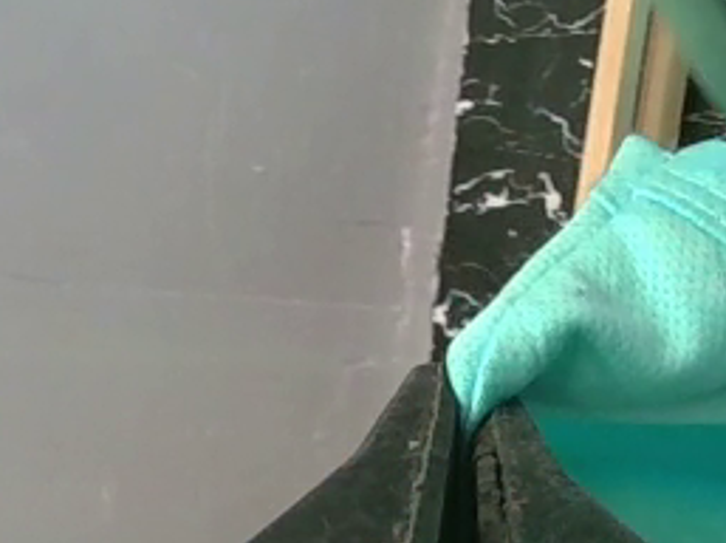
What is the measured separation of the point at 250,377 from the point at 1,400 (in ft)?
0.371

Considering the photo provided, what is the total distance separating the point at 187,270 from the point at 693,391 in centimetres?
40.3

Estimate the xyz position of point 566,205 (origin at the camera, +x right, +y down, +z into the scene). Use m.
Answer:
(0.091, -0.030, 0.489)

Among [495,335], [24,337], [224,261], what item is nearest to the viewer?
[495,335]

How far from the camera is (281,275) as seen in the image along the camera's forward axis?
0.545m

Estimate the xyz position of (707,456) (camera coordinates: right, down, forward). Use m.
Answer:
(0.054, 0.029, 0.170)

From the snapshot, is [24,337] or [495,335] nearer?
[495,335]

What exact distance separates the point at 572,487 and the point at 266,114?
44.5 centimetres

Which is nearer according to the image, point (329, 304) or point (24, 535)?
point (24, 535)

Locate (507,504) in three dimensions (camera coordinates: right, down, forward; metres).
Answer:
(0.013, 0.021, 0.098)

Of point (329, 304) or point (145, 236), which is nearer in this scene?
point (145, 236)

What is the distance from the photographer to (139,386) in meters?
0.518

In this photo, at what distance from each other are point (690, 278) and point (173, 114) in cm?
40.4

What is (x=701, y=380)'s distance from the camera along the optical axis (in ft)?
0.449

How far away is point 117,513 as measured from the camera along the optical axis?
518 millimetres

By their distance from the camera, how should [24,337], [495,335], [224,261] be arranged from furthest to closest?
[224,261]
[24,337]
[495,335]

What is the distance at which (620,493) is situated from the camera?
16.2 cm

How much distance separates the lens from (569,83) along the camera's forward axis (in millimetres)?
492

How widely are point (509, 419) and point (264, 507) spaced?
443 millimetres

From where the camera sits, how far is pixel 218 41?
1.701 ft

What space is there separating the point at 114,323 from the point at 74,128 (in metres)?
0.087

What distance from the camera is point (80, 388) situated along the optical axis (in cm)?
50.5

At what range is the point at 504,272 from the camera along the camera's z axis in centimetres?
52.0
